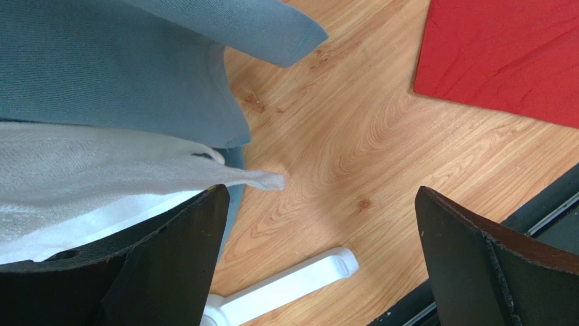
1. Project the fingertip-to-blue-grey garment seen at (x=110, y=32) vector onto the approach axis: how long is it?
Approximately 41 millimetres.
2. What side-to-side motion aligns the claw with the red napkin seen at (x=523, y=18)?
Best guess: 217 millimetres to the right.
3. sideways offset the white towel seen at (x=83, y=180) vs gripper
My estimate is 92 millimetres to the left.
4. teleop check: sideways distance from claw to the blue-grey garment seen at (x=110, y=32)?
85 millimetres to the left or so.
